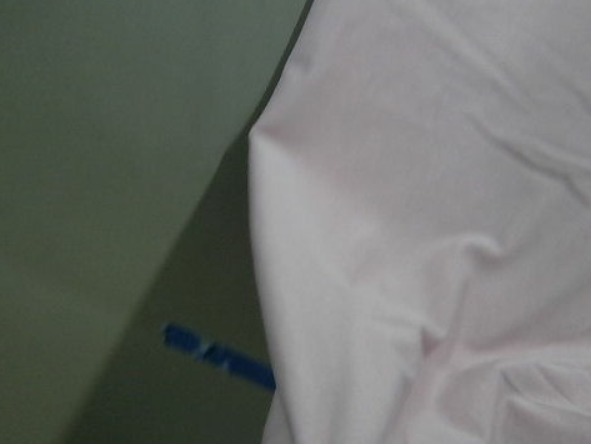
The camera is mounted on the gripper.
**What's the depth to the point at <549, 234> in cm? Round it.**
about 31 centimetres

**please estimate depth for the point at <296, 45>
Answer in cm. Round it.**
about 29 centimetres

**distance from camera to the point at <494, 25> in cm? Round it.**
about 30 centimetres

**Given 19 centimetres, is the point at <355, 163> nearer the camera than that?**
nope

